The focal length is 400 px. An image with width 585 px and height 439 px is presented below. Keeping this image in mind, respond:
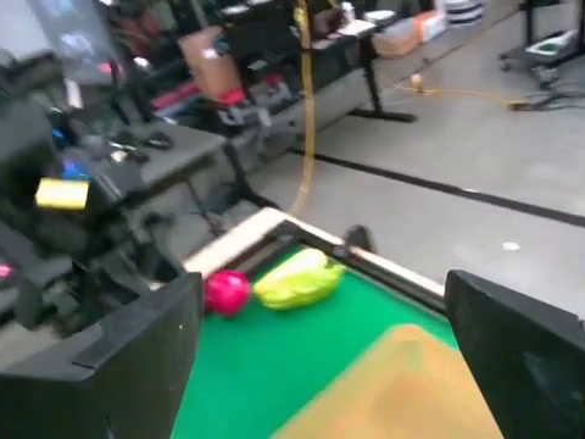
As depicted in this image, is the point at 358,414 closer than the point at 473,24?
Yes

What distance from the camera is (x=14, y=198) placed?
0.314 m

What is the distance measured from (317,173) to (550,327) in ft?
9.424

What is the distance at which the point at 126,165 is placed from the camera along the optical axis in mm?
351

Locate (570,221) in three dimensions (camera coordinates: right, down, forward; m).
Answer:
(1.246, 0.009, 1.746)

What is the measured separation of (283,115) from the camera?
3.870m

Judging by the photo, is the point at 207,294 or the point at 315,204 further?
the point at 315,204

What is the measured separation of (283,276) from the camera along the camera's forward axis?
618 millimetres

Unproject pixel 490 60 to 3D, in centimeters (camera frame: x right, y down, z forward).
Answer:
(186.2, -149.4, 367.8)

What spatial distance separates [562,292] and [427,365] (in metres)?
1.355

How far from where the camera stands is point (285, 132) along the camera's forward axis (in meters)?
3.688

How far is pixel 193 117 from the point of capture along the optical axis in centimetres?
295.0

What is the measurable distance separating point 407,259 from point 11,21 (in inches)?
113.43

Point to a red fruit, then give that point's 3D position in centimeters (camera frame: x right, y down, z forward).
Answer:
(226, 290), at (-10.3, 11.1, 61.5)

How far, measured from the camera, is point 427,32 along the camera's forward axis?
4475 millimetres

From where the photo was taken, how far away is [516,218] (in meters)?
1.868

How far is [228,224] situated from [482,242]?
1.580 meters

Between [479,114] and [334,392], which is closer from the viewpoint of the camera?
[334,392]
